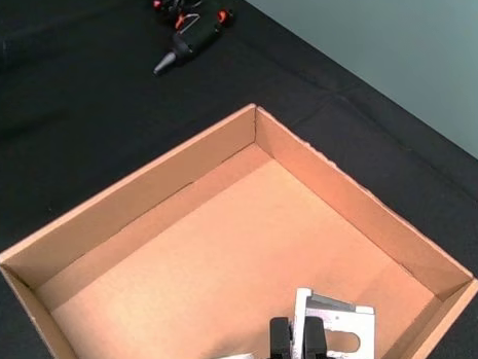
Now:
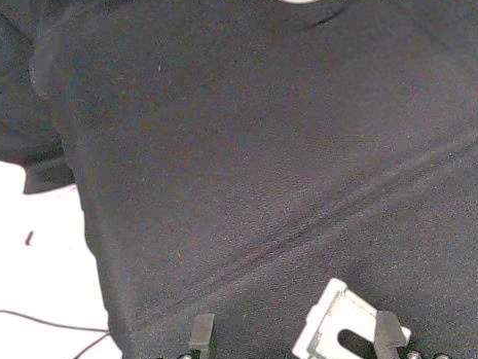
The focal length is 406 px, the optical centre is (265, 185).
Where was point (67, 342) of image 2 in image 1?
out of view
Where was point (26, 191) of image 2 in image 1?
out of view
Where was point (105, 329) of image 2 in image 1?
out of view
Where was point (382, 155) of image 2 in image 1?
out of view
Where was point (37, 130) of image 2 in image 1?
out of view
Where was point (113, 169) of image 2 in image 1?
out of view
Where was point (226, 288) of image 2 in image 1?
out of view
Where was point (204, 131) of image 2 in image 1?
out of view
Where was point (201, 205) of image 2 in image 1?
out of view
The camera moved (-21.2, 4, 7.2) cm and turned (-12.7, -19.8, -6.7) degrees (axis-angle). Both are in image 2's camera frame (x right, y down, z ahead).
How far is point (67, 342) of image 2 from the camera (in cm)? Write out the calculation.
Same point in image 1: out of view, so can't triangulate
Estimated depth ~ 95.7 cm
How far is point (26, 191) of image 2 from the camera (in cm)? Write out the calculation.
Same point in image 1: out of view, so can't triangulate
Estimated depth ~ 116.1 cm
